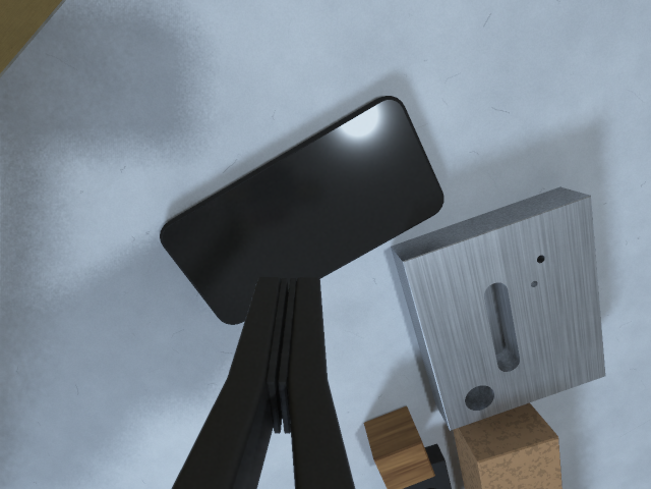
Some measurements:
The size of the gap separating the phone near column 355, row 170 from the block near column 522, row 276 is 0.7 centimetres.
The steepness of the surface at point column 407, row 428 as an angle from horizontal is 90 degrees.
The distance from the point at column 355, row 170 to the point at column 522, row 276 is 11.3 centimetres.
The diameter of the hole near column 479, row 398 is 2.0 centimetres.
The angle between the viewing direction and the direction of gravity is 20 degrees.
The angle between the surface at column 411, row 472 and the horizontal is 0 degrees.
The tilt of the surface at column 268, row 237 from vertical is 90 degrees.
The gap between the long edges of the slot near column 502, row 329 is 1.4 centimetres.
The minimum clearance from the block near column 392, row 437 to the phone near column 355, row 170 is 11.5 centimetres.
